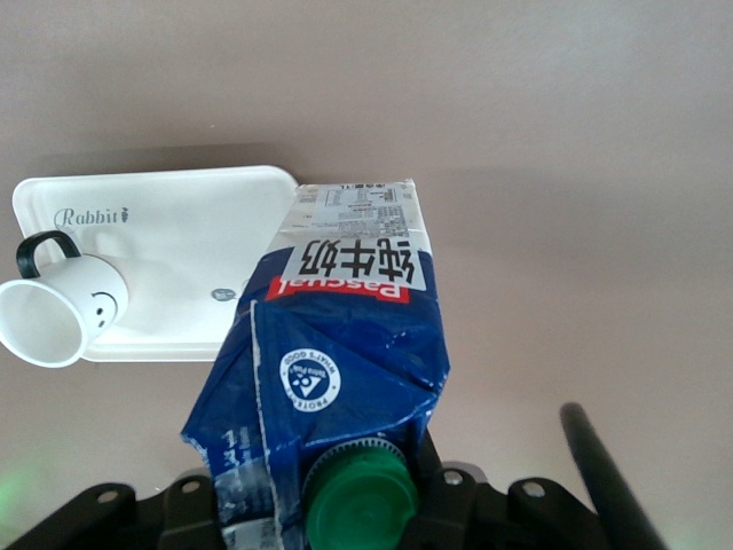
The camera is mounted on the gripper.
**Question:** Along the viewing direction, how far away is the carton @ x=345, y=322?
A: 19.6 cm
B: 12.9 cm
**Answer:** B

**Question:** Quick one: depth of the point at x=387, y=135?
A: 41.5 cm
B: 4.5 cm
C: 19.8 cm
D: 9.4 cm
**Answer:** A

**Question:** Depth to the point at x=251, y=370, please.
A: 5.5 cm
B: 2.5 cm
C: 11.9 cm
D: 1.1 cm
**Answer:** C

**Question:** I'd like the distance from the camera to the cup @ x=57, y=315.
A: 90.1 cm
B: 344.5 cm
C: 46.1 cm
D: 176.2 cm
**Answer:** C

